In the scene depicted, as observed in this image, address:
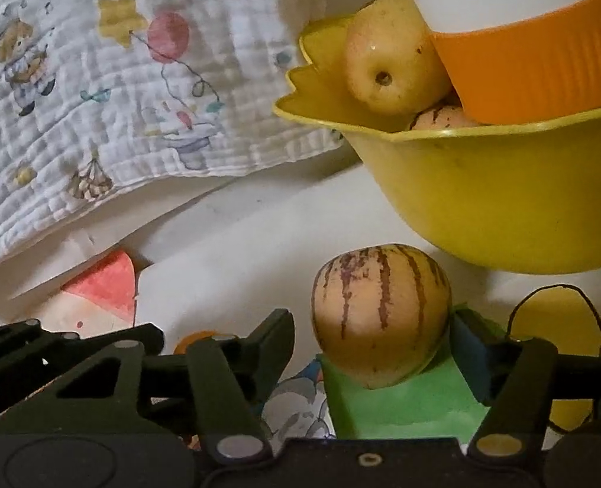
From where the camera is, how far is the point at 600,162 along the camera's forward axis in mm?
93

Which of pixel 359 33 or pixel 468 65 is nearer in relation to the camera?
pixel 468 65

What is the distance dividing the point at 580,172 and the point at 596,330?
0.251 feet

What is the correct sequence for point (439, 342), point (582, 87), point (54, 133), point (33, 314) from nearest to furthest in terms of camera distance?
point (582, 87), point (439, 342), point (54, 133), point (33, 314)

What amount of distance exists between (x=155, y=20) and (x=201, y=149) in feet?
0.25

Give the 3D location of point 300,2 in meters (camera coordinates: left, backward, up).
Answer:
(0.004, -0.206, 0.125)

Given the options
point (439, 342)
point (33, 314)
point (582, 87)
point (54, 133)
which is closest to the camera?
point (582, 87)

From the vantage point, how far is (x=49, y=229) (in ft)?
0.91

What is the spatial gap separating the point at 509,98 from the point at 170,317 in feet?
0.75

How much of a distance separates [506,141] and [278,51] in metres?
0.16

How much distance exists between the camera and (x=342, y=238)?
0.815ft

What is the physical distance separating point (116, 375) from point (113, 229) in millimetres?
236

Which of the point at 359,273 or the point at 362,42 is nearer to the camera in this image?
the point at 359,273

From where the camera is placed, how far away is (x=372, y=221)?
0.25 metres

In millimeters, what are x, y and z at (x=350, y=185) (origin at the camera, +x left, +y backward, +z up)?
(-32, -281, 37)

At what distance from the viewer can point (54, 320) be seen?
329 mm

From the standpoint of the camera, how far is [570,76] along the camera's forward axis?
118 millimetres

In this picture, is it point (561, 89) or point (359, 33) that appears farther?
point (359, 33)

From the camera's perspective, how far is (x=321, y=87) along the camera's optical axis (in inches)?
7.30

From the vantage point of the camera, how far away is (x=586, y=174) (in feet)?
0.32

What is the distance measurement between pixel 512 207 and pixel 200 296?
0.661ft

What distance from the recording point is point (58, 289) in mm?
335

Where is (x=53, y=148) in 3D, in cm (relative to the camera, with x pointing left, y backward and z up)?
(15.9, -24.5, 5.6)
